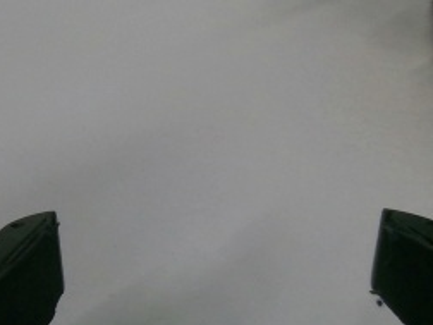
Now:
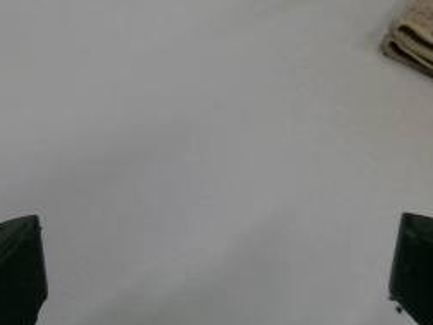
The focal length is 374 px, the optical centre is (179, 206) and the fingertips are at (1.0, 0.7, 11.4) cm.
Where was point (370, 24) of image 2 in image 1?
[386, 23]
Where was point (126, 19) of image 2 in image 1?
[148, 18]
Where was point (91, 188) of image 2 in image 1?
[107, 184]
